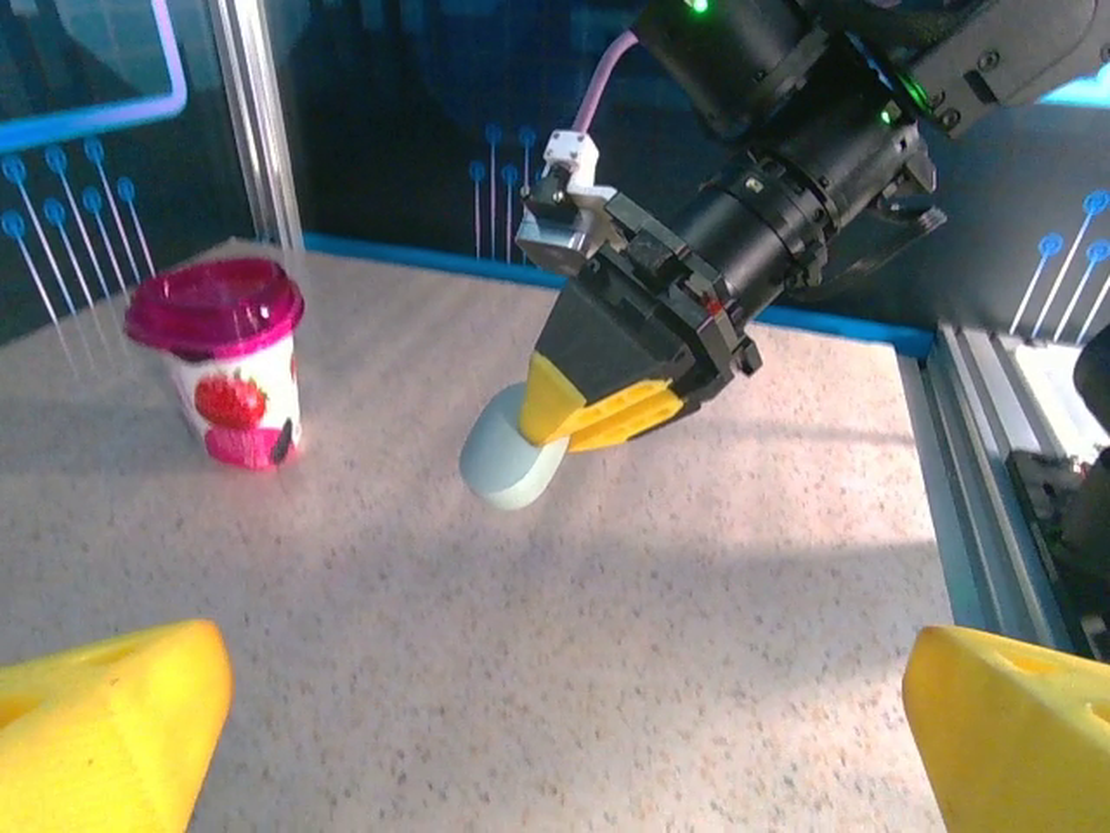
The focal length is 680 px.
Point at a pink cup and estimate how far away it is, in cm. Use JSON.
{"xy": [221, 320], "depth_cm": 36.0}
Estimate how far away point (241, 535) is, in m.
0.38
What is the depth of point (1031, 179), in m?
0.56
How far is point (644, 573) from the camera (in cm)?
36.5
